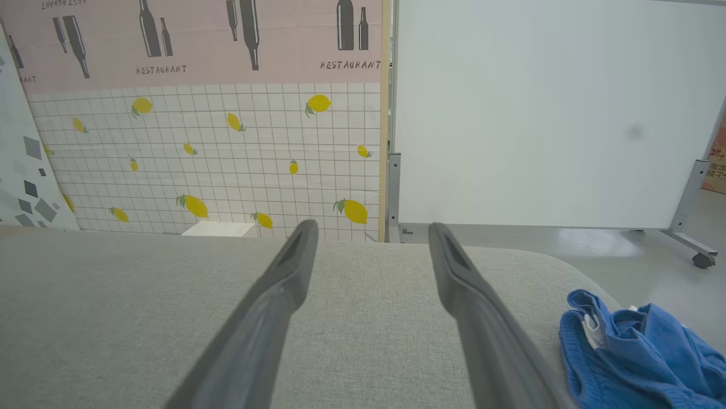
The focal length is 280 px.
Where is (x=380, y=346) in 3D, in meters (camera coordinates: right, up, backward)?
(0.018, -0.136, -0.266)

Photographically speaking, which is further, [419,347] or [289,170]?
[289,170]

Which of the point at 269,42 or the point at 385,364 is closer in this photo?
the point at 385,364

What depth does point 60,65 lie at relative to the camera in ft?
2.87

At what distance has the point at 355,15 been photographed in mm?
760

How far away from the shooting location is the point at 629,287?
904mm

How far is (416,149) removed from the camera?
1.05 meters

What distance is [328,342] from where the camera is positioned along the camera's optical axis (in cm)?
27.0

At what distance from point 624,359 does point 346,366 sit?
217mm

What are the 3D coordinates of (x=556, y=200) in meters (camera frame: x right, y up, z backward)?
(0.746, 0.007, -1.066)

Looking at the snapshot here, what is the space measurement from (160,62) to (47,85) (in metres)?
0.46

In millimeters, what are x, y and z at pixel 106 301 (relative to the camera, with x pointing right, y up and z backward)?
(-302, -118, -322)

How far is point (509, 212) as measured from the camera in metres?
1.10

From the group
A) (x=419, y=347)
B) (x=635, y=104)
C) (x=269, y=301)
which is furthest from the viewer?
(x=635, y=104)

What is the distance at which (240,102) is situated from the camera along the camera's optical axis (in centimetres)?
87.5

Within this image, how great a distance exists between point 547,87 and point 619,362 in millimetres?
977

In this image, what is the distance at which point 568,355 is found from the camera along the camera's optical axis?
0.768 feet

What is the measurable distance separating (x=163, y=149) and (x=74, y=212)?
56.0 centimetres

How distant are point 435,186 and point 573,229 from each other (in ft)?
2.00

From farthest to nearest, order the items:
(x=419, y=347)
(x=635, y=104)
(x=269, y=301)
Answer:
(x=635, y=104)
(x=419, y=347)
(x=269, y=301)

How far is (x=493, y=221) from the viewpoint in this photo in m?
1.12

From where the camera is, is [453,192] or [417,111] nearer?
[417,111]

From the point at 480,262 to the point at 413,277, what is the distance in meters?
0.12
